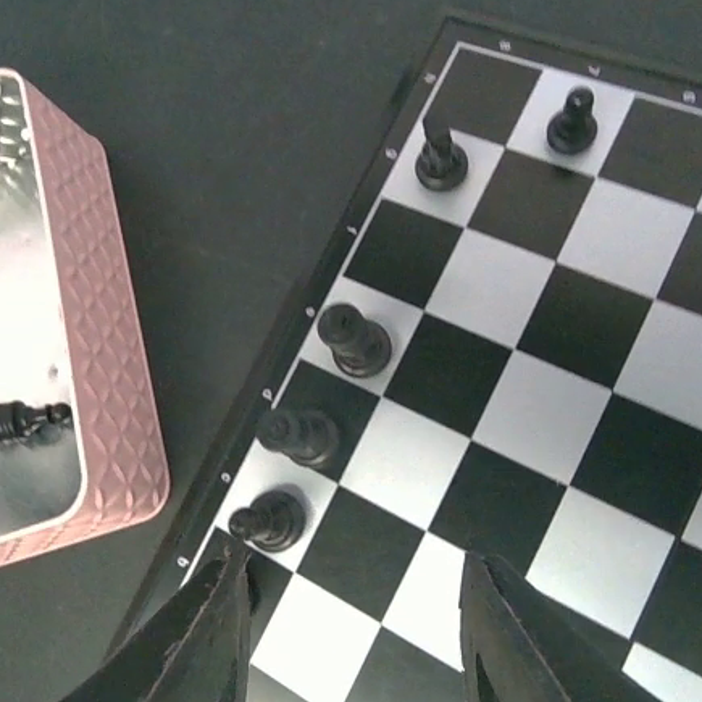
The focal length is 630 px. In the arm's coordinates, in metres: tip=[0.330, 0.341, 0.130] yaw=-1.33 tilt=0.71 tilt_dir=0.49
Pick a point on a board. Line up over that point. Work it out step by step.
Board: pixel (601, 388)
Spot straight below the gripper: (423, 555)
Gap right in the image ≈ 0.055 m
Gap up in the image ≈ 0.049 m
Image right, in the arm's axes = (cos(yaw), sin(yaw)) = (cos(-1.33), sin(-1.33)) = (0.238, -0.971)
Image up, in the arm's axes = (-sin(yaw), cos(yaw)) = (0.971, 0.238)
Move = gap right × image right + gap up × image up = 0.055 × (0.238, -0.971) + 0.049 × (0.971, 0.238) = (0.061, -0.042) m
New position = tip + move = (0.330, 0.341) + (0.061, -0.042) = (0.391, 0.299) m
Distance to move = √(0.061² + (-0.042)²) = 0.074 m
Lined up before the move (within 0.02 m)? 0.074 ≥ 0.02, so no
